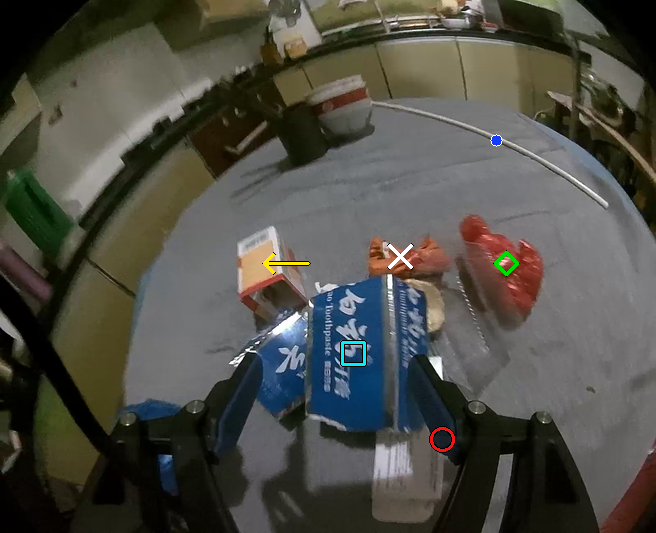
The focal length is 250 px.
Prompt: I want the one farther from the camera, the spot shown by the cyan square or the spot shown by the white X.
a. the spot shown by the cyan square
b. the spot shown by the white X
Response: b

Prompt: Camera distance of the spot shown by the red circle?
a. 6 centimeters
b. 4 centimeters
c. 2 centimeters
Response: a

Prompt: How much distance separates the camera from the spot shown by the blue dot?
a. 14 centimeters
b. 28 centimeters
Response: b

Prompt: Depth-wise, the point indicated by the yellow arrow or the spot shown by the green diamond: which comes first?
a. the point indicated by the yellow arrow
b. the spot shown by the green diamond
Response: b

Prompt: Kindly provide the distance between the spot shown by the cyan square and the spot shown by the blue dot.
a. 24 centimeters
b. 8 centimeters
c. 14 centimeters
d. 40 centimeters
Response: d

